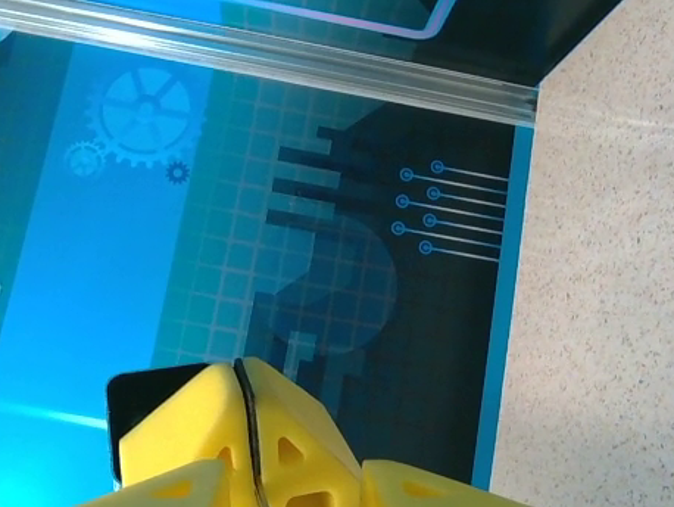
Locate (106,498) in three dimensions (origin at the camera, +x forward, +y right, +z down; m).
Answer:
(0.073, -0.031, 0.033)

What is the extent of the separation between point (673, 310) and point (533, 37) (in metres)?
0.394

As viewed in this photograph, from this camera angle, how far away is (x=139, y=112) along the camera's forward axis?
0.743 meters

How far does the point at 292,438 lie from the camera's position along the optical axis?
0.109 metres

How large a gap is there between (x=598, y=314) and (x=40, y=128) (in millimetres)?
678

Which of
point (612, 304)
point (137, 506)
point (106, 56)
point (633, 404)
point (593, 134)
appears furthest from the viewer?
point (106, 56)

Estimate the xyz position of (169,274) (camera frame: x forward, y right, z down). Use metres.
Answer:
(0.712, -0.211, 0.027)

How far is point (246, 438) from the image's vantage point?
10.6 centimetres

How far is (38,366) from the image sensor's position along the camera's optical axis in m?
0.670

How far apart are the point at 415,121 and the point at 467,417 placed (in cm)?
39.0

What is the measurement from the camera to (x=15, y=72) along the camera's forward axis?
73.0 cm

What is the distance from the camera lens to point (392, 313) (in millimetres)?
742

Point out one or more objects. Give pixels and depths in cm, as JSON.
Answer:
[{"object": "blue border strip", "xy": [502, 327], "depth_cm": 71.8}, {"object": "key", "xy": [249, 416], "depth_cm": 10.6}]

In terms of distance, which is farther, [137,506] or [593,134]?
[593,134]

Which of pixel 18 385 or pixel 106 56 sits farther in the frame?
pixel 106 56

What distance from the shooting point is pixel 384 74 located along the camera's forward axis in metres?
0.769

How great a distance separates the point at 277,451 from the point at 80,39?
0.788 meters

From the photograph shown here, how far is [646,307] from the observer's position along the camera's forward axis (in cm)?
43.9
